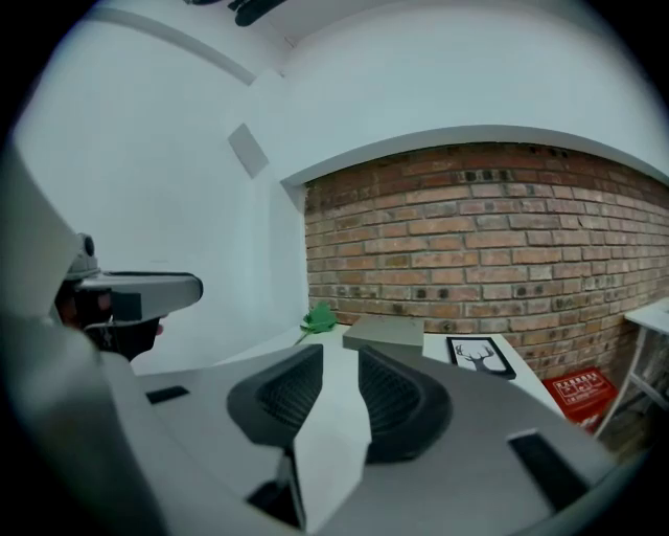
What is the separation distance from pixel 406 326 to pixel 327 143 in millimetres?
723

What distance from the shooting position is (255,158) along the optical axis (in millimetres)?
585

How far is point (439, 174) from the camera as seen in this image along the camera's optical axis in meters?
0.48

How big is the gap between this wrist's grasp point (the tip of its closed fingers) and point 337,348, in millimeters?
425

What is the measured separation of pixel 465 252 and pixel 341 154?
55.6 cm

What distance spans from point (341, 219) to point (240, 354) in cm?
64.3

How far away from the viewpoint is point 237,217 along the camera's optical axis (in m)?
0.61

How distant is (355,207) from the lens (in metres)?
0.64

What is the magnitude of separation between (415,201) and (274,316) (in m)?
0.71

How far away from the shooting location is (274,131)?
59.4cm

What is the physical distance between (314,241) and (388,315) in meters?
0.47

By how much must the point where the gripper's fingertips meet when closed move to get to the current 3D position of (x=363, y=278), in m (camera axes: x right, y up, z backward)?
(0.099, -0.003, -0.521)

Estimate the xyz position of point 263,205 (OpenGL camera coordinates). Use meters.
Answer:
(-0.328, 0.255, -0.615)

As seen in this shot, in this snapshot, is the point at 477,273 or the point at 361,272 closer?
the point at 477,273

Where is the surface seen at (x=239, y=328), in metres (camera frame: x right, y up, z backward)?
(-0.437, -0.274, -0.592)

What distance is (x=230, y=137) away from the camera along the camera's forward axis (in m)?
0.52

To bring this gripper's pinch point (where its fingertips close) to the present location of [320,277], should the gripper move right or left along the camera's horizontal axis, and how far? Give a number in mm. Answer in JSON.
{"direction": "left", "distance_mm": 86}

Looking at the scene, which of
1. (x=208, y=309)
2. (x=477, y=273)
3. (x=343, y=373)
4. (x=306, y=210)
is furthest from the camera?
(x=306, y=210)

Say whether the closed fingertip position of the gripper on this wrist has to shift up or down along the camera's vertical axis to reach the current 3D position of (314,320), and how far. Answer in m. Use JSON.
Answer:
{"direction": "down", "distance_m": 0.160}

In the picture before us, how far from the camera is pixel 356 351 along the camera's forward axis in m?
0.44

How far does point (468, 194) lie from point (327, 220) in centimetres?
57.8

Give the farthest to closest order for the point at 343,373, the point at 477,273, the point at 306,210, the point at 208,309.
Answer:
the point at 306,210
the point at 208,309
the point at 477,273
the point at 343,373

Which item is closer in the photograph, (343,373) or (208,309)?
(343,373)

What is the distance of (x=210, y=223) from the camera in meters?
0.51

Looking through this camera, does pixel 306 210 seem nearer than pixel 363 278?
No

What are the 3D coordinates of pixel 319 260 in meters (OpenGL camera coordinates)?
(-0.098, 0.023, -0.726)

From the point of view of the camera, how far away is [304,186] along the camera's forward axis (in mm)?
762
